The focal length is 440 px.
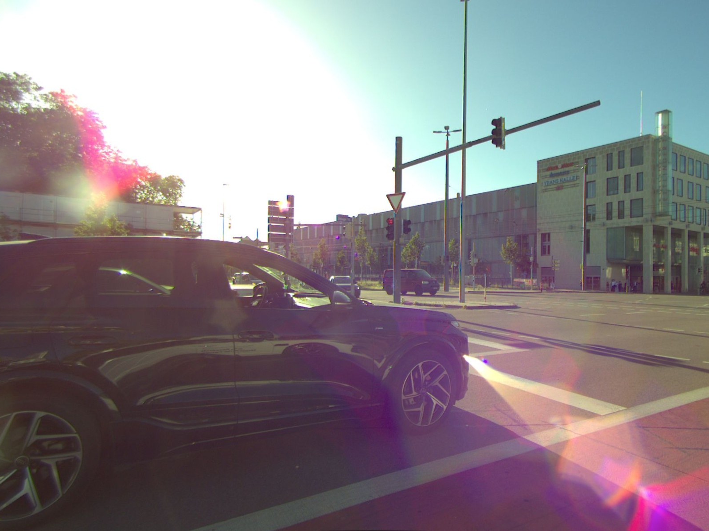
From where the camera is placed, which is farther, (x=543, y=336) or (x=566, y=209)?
(x=566, y=209)

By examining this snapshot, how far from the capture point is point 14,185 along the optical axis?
4683cm

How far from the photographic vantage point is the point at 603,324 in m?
11.6

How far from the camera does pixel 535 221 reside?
238ft

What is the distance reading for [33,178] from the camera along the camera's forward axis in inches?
1840

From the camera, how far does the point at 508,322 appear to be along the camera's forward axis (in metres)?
11.6

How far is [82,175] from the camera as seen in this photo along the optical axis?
168ft

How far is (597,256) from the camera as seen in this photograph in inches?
2500

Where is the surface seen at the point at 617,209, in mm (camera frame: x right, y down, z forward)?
(38073, -7749, 61437)

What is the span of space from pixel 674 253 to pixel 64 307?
3350 inches

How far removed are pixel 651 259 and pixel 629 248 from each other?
23.7 feet

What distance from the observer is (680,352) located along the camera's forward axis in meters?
7.69

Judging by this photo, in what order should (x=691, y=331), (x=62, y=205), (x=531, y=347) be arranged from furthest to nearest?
1. (x=62, y=205)
2. (x=691, y=331)
3. (x=531, y=347)

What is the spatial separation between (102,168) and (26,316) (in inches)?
2221

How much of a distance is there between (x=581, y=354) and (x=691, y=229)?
79.3 m

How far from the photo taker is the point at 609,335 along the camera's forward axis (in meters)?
9.63

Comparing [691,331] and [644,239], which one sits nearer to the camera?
[691,331]

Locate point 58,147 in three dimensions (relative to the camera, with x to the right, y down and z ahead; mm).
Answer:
(-34343, -13202, 52695)

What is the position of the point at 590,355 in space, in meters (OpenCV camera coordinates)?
(4.14, 1.51, 7.43)

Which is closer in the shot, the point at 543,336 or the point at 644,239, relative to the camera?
the point at 543,336

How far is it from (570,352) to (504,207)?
7529 centimetres

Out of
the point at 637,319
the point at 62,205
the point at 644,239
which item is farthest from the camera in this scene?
the point at 644,239

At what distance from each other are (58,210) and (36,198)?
6.11 feet
